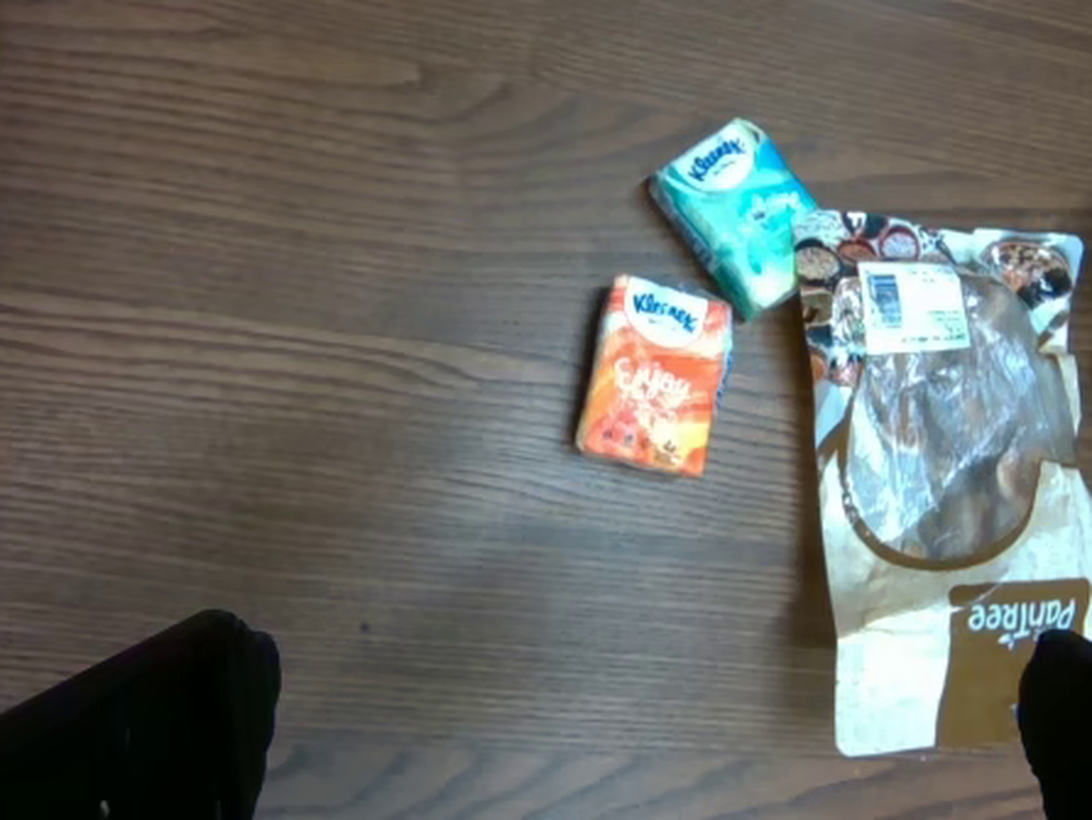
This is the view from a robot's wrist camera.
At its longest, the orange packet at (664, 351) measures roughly 2.8 inches.
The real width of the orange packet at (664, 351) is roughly 2.0 inches.
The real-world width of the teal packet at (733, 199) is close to 2.1 inches.
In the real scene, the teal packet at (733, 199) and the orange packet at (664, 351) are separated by 2.9 inches, point to point.
